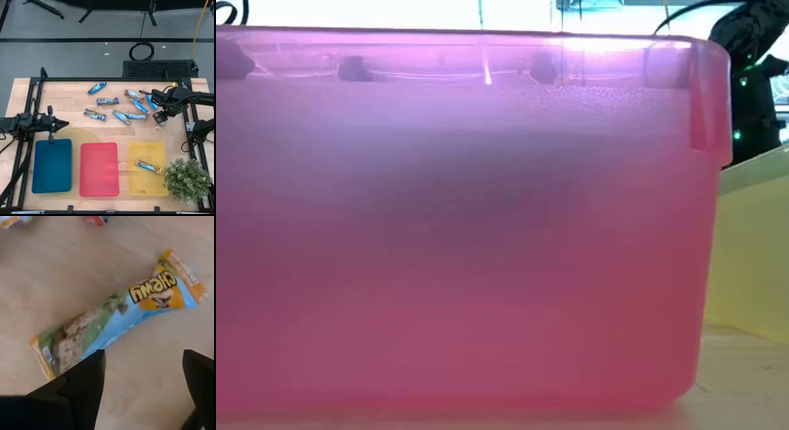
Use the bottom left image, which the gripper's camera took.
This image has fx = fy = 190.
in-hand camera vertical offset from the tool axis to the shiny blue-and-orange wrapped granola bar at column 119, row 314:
up by 1.5 cm
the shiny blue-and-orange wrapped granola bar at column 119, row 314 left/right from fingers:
left by 1.5 cm
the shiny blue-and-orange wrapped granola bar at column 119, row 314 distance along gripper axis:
3.2 cm
